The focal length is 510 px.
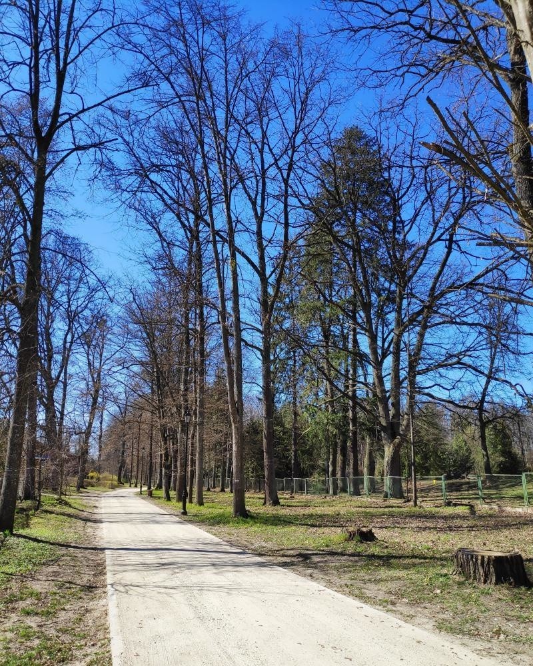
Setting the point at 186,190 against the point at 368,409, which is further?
the point at 368,409

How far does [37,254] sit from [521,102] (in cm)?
1090

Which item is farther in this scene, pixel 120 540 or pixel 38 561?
pixel 120 540

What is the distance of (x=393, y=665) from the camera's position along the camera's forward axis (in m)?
4.22

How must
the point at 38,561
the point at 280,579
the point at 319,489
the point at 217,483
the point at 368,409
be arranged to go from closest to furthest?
the point at 280,579 → the point at 38,561 → the point at 368,409 → the point at 319,489 → the point at 217,483

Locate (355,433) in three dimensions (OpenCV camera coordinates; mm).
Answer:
(5195, 5856, 29688)

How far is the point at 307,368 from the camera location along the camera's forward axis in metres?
26.4

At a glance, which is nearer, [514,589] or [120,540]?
[514,589]

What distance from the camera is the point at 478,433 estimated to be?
38531 millimetres

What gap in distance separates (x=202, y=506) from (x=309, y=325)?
9.64m

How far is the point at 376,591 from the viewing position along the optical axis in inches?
265

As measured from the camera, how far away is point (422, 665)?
4.18 meters

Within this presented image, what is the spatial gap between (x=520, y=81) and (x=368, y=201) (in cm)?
1445

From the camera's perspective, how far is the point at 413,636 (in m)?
4.88

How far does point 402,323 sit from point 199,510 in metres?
11.8

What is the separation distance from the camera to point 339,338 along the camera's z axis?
93.2 ft

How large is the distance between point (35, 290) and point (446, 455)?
35.1 meters

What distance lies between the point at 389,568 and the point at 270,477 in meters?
13.3

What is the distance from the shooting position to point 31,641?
5102 millimetres

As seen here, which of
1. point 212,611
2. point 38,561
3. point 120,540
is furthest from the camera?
point 120,540

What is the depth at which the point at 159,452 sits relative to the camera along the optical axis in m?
30.0

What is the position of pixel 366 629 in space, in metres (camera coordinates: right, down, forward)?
(1.01, 2.99, 5.12)

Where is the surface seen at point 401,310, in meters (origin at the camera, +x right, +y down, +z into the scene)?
(5.95, -1.01, 22.42)
